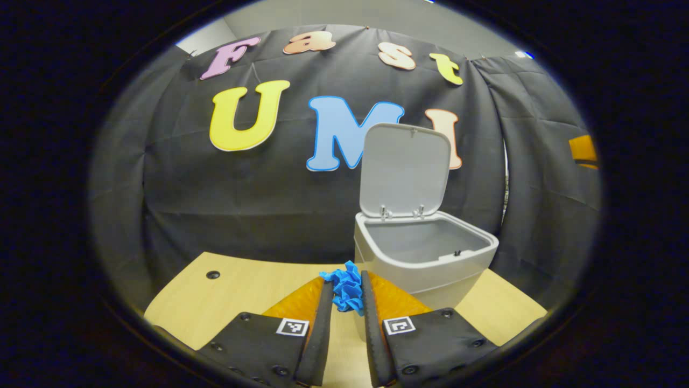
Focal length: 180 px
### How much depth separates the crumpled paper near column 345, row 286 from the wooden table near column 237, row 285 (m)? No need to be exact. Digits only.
0.30

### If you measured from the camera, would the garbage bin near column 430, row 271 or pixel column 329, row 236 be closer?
garbage bin near column 430, row 271

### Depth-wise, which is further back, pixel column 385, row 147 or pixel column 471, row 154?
pixel column 471, row 154

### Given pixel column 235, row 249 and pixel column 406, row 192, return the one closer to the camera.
pixel column 406, row 192

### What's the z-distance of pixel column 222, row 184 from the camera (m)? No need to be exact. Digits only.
0.57

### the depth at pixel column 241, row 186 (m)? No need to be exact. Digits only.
0.59

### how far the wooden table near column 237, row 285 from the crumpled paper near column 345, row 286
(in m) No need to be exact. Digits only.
0.53

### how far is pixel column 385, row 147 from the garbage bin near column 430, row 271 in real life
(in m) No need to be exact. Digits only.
0.27

